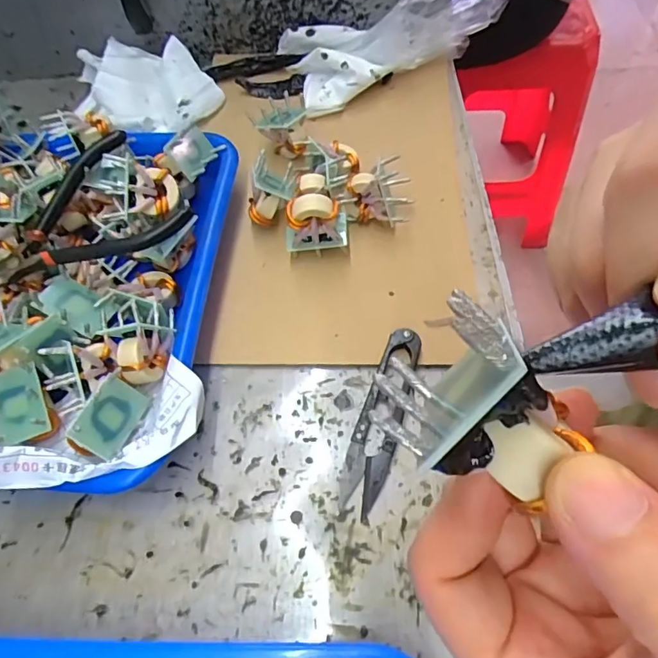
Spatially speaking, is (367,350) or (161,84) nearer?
(367,350)

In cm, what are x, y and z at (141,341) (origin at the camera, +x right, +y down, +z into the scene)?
(-9.9, 0.7, 26.4)

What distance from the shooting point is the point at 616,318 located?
100mm

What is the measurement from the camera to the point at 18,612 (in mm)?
239

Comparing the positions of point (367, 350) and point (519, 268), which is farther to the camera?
point (519, 268)

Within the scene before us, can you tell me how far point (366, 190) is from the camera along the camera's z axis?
0.318 m

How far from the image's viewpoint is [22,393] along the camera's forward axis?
25.9 cm

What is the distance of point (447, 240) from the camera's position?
33.4 centimetres

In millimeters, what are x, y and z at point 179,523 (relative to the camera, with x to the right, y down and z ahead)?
(-76, 99, 252)

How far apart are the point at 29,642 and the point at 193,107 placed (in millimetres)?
354

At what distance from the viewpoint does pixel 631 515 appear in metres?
0.079

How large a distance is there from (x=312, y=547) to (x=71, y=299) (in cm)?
19.2

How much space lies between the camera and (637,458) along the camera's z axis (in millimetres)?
108

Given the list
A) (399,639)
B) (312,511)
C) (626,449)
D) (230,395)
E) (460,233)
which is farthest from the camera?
(460,233)

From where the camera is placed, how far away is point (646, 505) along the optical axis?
0.079 meters

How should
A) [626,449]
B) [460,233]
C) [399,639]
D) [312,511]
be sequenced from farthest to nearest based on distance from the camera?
[460,233] → [312,511] → [399,639] → [626,449]

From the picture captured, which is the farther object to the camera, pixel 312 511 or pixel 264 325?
pixel 264 325

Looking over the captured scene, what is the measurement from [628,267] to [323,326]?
0.687 ft

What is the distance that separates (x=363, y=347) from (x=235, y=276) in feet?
0.326

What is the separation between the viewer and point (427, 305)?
12.05 inches

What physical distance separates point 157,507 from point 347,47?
36.6cm

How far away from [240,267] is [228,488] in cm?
14.3

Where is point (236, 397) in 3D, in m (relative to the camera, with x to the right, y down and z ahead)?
(-0.053, 0.039, 0.287)
